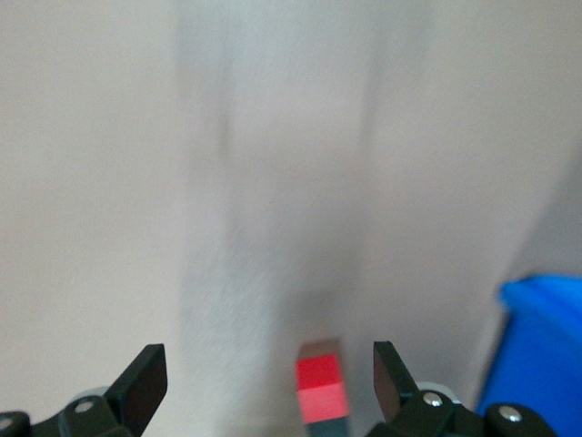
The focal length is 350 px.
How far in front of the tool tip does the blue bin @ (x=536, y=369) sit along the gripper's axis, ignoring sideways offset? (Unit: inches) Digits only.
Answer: 3.5
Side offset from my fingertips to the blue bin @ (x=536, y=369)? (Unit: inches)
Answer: right 7.6
